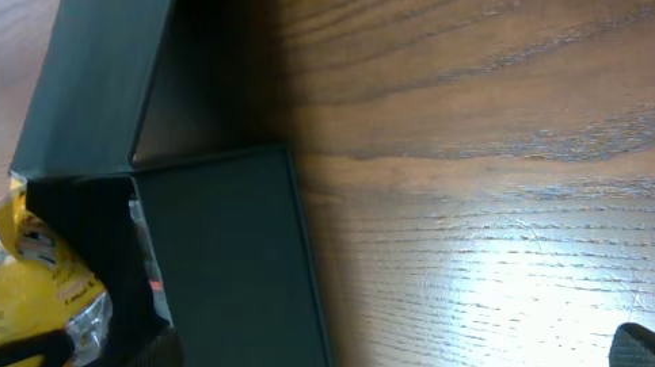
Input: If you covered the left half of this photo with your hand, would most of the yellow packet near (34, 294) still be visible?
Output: No
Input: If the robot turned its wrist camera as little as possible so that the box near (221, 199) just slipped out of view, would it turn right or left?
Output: Right
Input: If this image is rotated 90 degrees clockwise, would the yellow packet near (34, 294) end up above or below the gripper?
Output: Above
